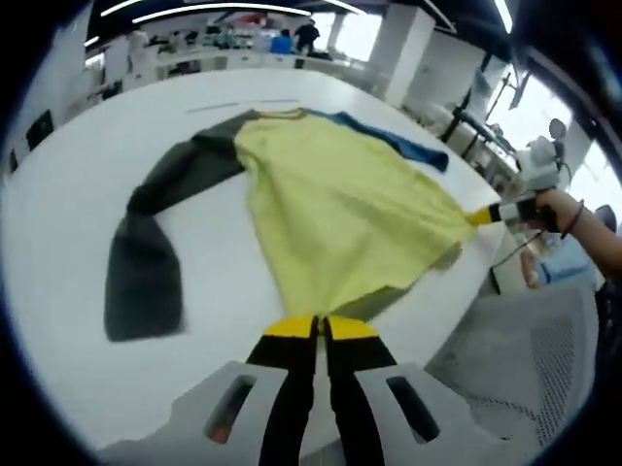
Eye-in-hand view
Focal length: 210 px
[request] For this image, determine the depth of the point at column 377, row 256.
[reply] The depth is 198 mm.
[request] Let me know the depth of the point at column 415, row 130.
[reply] It's roughly 567 mm from the lens.
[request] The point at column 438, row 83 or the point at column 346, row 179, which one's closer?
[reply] Closer: the point at column 346, row 179
